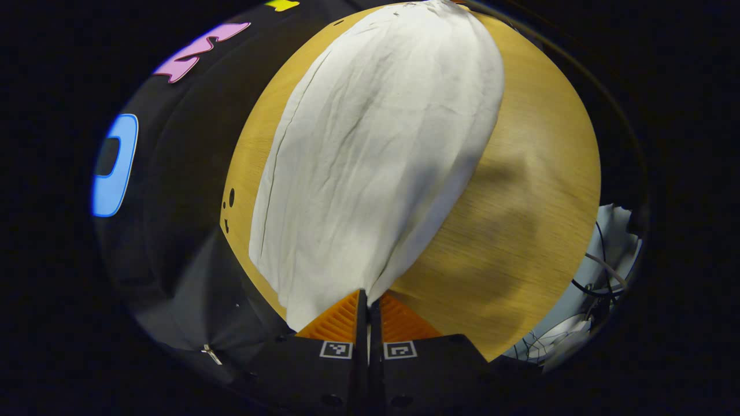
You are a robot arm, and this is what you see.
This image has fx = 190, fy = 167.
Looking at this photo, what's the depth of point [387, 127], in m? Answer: approximately 0.142 m
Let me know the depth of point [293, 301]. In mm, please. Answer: approximately 205 mm
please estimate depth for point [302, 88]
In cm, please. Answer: approximately 25.4 cm
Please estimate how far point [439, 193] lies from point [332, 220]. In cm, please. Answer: approximately 10.1 cm
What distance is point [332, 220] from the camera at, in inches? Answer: approximately 6.8 in
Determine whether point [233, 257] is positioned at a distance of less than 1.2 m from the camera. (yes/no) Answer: yes
